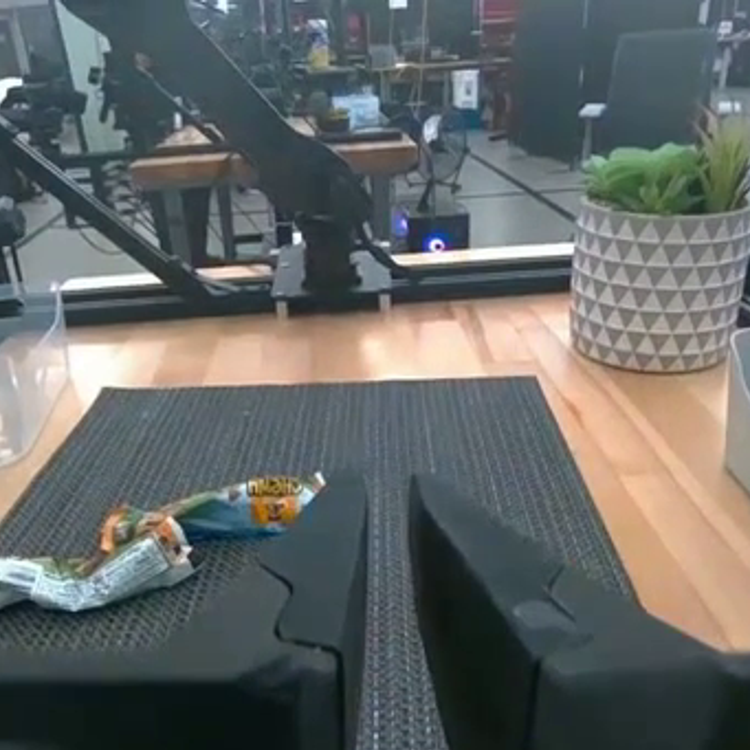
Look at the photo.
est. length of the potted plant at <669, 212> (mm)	170
